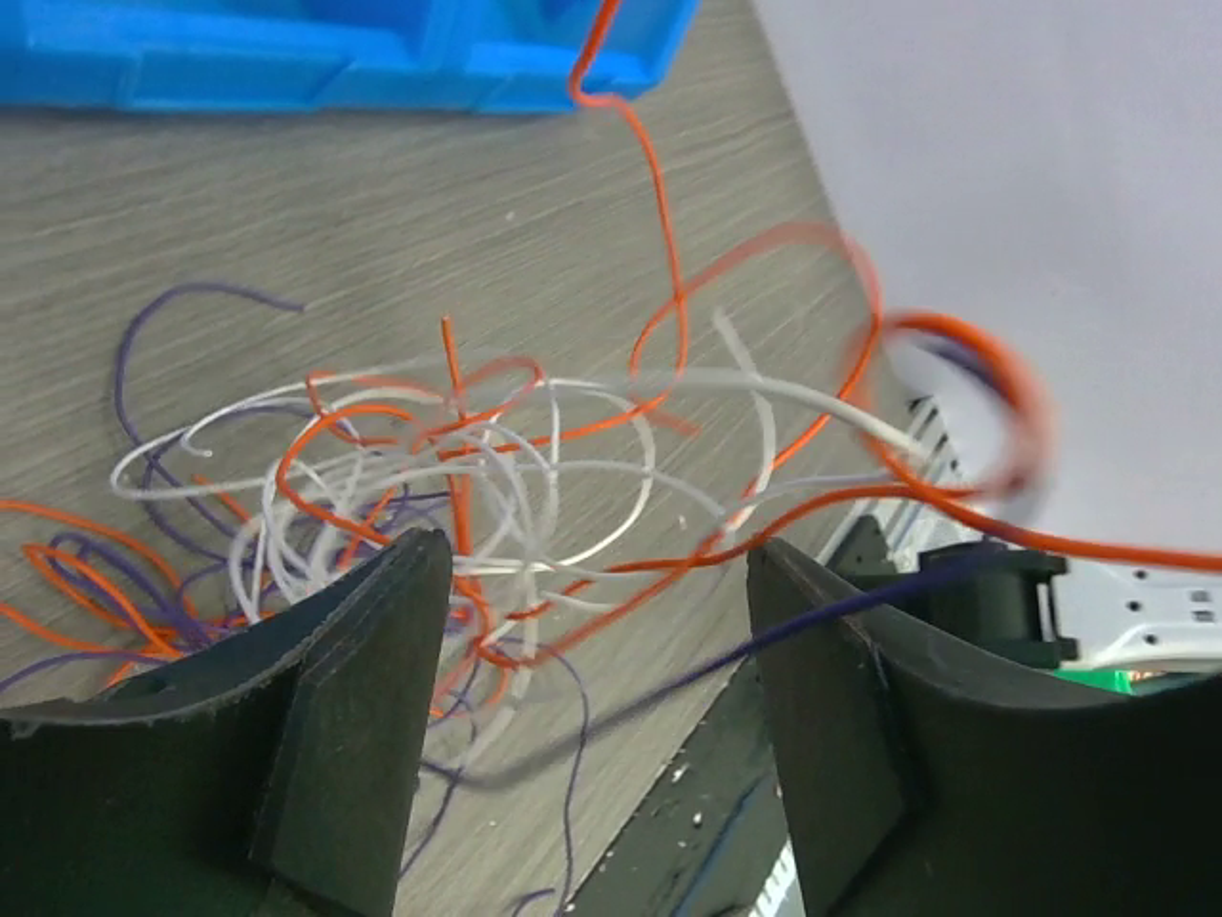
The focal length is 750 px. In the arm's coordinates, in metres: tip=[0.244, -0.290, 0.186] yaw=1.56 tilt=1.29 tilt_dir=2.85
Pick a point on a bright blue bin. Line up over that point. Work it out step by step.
Bright blue bin: pixel (134, 56)
Where the gripper would land: (268, 616)
Error right in the image ≈ -0.081 m
Error up in the image ≈ 0.153 m
Image right, in the arm's axes = (cos(yaw), sin(yaw)) = (cos(1.56), sin(1.56)) = (0.011, 1.000)
Image up, in the arm's axes = (-sin(yaw), cos(yaw)) = (-1.000, 0.011)
Move = error right × image right + error up × image up = -0.081 × (0.011, 1.000) + 0.153 × (-1.000, 0.011) = (-0.154, -0.079) m
Target = tip + move = (0.244, -0.290) + (-0.154, -0.079) = (0.090, -0.369) m
Length of the move = √((-0.154)² + (-0.079)²) = 0.173 m
Already lined up (within 0.02 m)? 0.173 ≥ 0.02, so no
